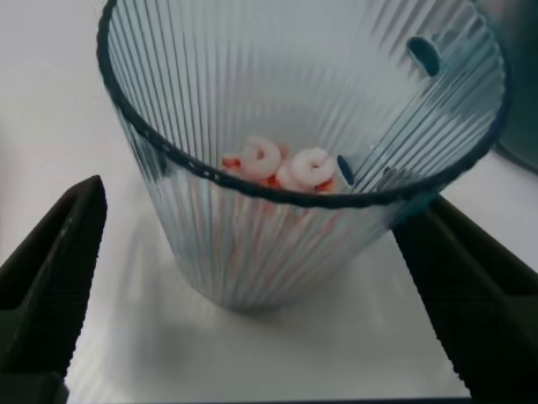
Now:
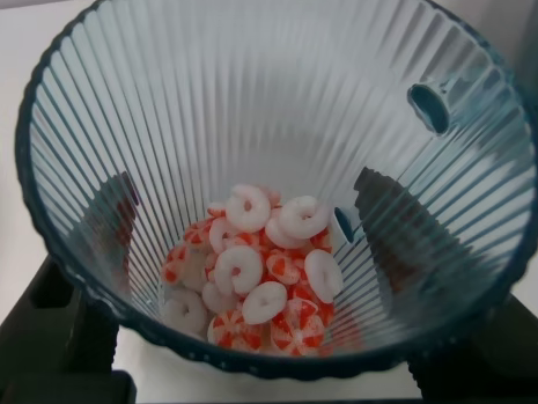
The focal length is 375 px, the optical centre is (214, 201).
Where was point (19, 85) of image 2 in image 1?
[32, 56]
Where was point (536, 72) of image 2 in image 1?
[513, 42]
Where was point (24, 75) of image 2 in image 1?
[37, 48]
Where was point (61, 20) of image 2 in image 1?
out of view
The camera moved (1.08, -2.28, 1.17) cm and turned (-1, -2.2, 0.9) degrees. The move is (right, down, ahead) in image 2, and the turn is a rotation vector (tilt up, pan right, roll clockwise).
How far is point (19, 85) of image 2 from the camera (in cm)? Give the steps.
In image 1: (32, 56)
Lens distortion: small
Without the rotation = (32, 56) rotated by (1, 2.2, -0.9) degrees = (46, 54)
Disparity in y = 54 - 85 = -31 px
Pixels from centre = 54 - 201 = -147 px
Depth = (focal length * move down - pixels from centre * move ahead) / disparity = (375 * (-2.28) - (-147) * 1.17) / (-31) = (-855 - (-171.99)) / (-31) = -683.01 / (-31) = 22.0 cm
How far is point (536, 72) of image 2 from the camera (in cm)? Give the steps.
In image 1: (513, 42)
Lens distortion: small
Without the rotation = (513, 42) rotated by (1, 2.2, -0.9) degrees = (537, 24)
Disparity in y = 24 - 72 = -48 px
Pixels from centre = 24 - 201 = -177 px
Depth = (focal length * move down - pixels from centre * move ahead) / disparity = (375 * (-2.28) - (-177) * 1.17) / (-48) = (-855 - (-207.09)) / (-48) = -647.91 / (-48) = 13.5 cm
